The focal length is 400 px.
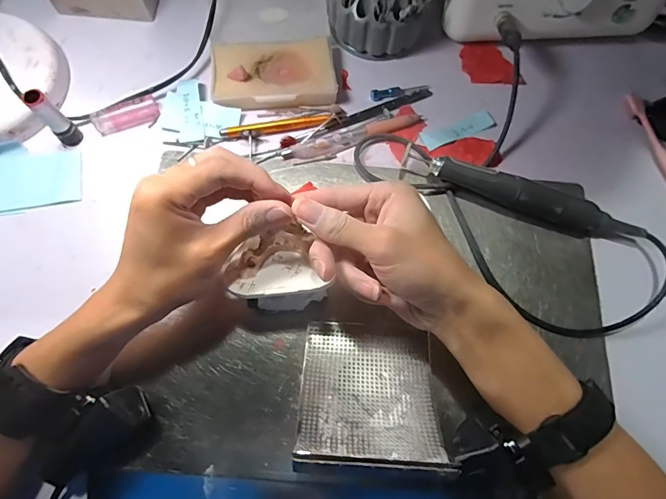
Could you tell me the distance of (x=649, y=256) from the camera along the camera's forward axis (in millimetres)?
358

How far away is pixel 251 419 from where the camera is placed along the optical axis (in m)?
0.310

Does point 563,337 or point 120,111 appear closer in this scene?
point 563,337

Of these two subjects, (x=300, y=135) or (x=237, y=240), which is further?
(x=300, y=135)

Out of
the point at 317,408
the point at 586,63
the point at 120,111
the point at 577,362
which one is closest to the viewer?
the point at 317,408

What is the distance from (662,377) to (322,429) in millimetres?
280

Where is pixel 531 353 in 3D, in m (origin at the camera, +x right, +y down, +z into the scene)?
(0.121, 0.064, 0.247)

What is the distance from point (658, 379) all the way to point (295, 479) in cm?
30.0

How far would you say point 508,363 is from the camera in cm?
25.2

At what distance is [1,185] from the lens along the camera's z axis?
36.5 centimetres

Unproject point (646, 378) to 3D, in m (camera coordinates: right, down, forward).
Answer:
(0.255, 0.104, 0.328)

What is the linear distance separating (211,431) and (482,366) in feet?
0.672

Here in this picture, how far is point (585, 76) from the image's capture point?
0.413 m

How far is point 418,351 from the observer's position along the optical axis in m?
0.323

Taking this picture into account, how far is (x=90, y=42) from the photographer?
0.421 meters

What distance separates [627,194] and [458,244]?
169mm

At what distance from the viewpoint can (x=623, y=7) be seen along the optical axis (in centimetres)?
39.1

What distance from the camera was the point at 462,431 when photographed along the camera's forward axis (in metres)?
0.256

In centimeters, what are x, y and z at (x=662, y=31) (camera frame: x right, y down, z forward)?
(35.9, -23.8, 43.9)

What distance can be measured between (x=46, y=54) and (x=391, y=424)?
1.469ft

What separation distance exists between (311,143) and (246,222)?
15.2cm

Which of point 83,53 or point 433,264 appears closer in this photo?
point 433,264

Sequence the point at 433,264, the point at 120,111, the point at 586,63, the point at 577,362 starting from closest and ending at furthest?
the point at 433,264 → the point at 577,362 → the point at 120,111 → the point at 586,63
